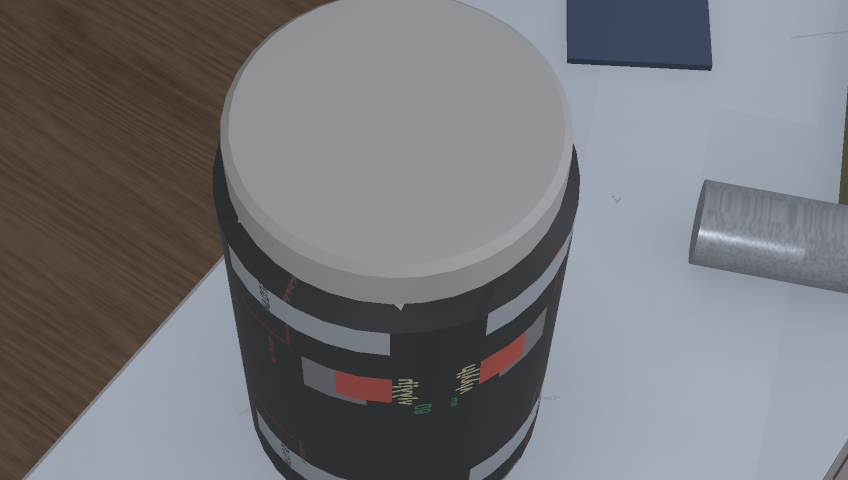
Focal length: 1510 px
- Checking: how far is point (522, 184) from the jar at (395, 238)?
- 3.1 cm.
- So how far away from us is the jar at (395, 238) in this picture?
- 31.6 cm.
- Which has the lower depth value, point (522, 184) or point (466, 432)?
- Point (522, 184).
